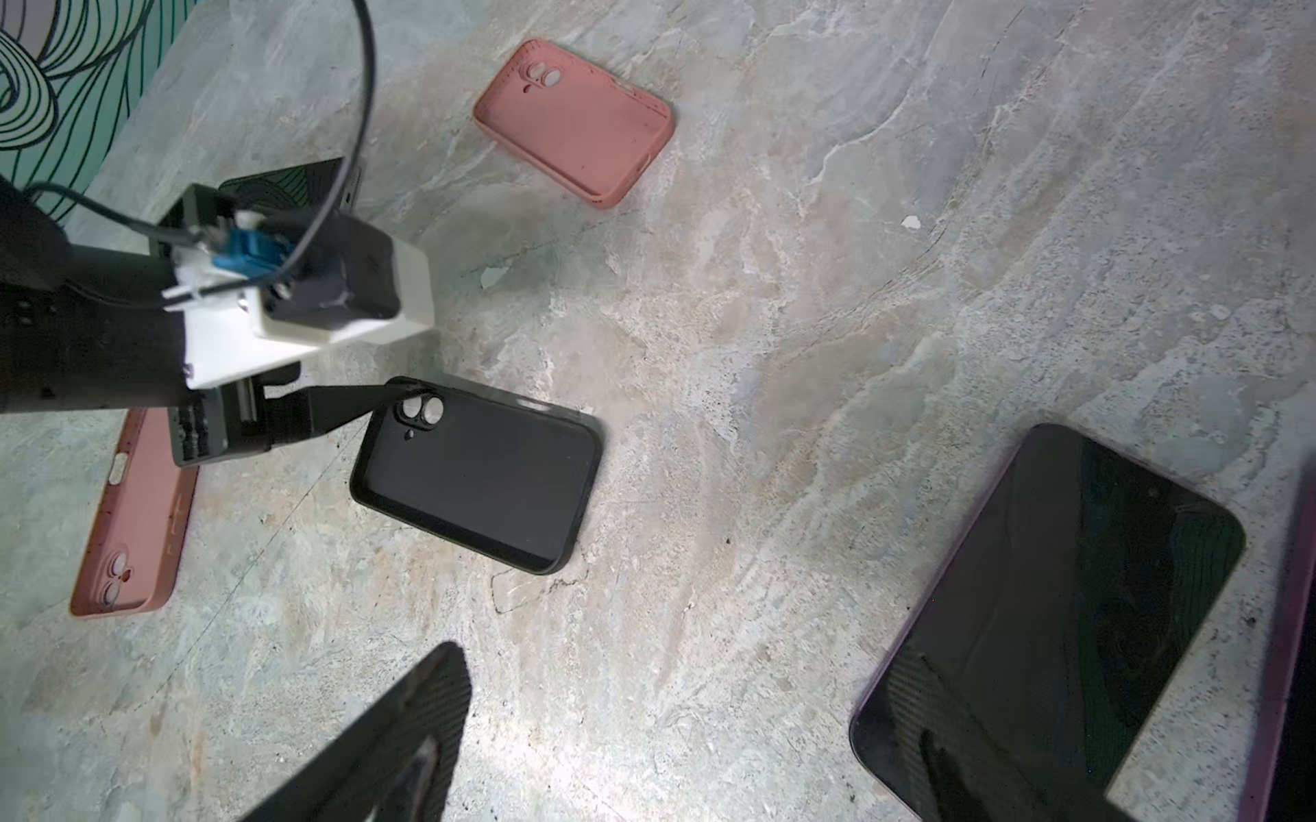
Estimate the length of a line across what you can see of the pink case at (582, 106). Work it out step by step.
Physical size ≈ 8.0 cm
Endpoints: (540, 170), (607, 70)
Size in the image = √((607 − 540)² + (170 − 70)²) = 120 px
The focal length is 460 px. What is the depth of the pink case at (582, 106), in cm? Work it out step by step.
Distance from the camera = focal length × physical size / size in the image = 460 × 8.0 / 120 = 30.7 cm
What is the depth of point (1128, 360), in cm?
19.2
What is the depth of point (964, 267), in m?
0.22
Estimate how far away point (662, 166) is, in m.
0.29
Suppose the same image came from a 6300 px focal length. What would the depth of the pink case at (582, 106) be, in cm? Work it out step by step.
Distance from the camera = focal length × physical size / size in the image = 6300 × 8.0 / 120 = 420.0 cm
